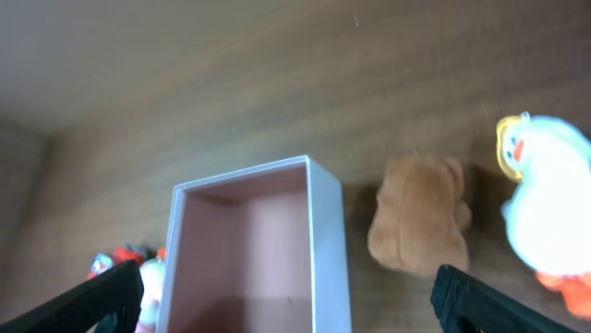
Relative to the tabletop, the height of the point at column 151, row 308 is 2.5 cm.
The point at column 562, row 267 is 5.2 cm above the tabletop.
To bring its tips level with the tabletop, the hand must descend 24.7 cm.
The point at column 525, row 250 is 5.0 cm above the tabletop.
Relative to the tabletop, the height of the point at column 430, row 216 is 8.0 cm.
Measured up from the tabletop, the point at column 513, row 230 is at 5.2 cm.
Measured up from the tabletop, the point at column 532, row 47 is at 0.0 cm.
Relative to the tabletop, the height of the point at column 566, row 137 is 6.1 cm.
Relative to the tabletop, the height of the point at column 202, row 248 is 4.9 cm.
